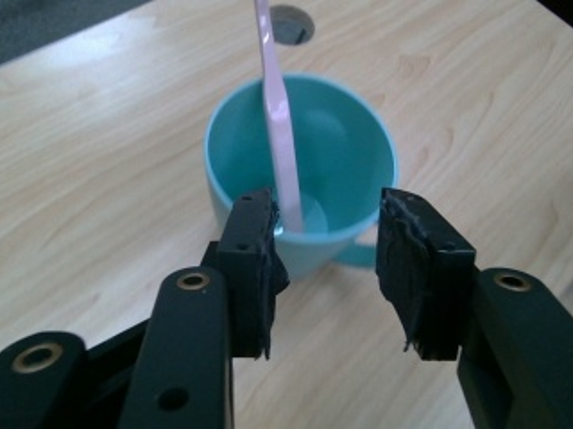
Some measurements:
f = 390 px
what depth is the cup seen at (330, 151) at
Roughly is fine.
0.22 metres
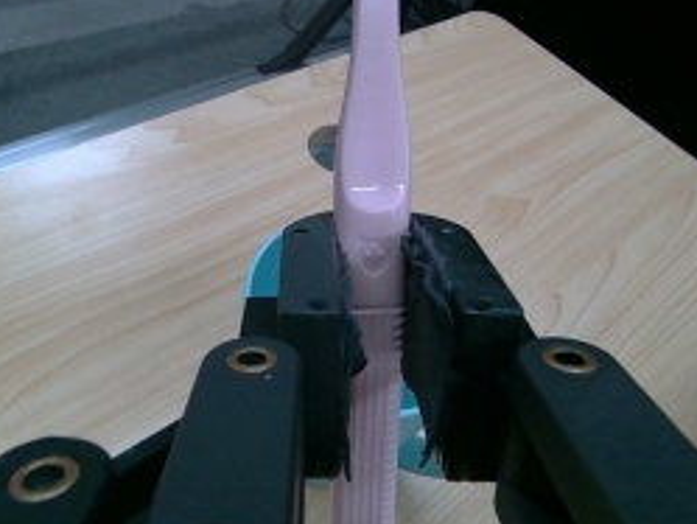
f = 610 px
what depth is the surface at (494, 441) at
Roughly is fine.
0.09 metres
